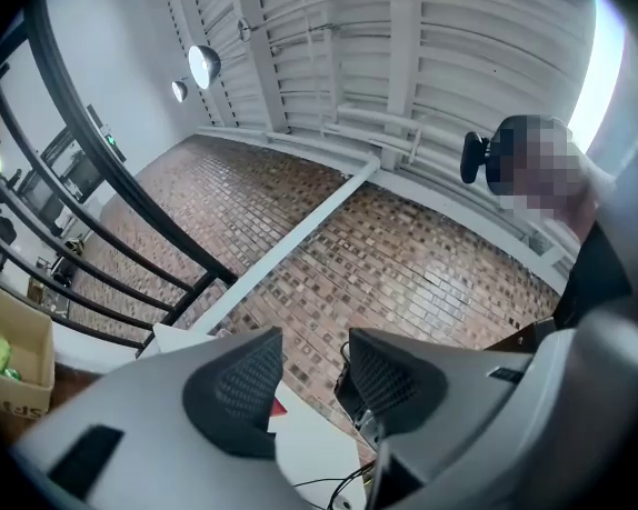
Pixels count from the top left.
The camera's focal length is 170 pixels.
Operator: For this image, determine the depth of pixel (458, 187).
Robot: ~150 cm.
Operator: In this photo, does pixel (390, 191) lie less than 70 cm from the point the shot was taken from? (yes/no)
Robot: No.
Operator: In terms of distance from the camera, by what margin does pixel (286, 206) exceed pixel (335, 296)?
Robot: ~45 cm.
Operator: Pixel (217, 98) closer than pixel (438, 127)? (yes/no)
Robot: No.
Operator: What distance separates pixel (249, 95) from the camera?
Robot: ~223 cm.
